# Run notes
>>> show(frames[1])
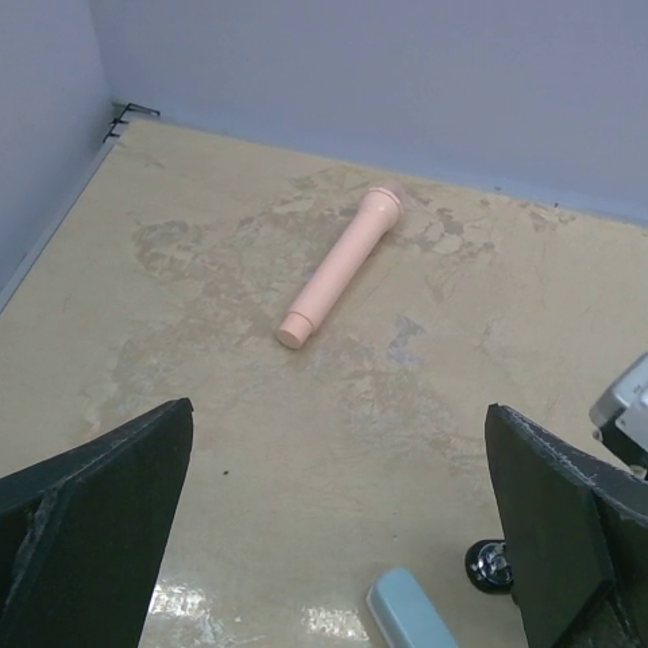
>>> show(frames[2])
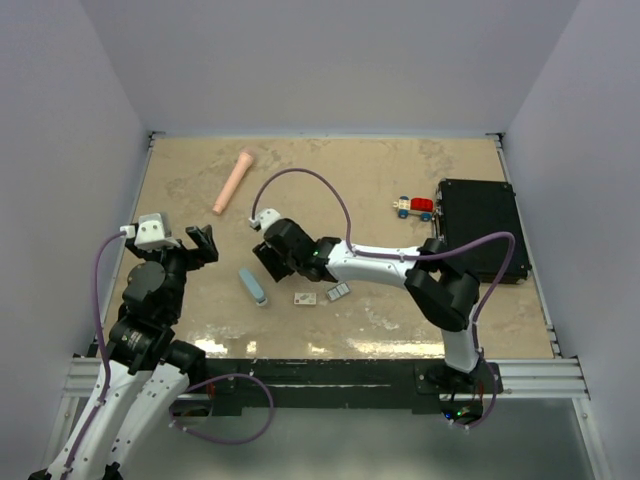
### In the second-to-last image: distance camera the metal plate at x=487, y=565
38.0 cm

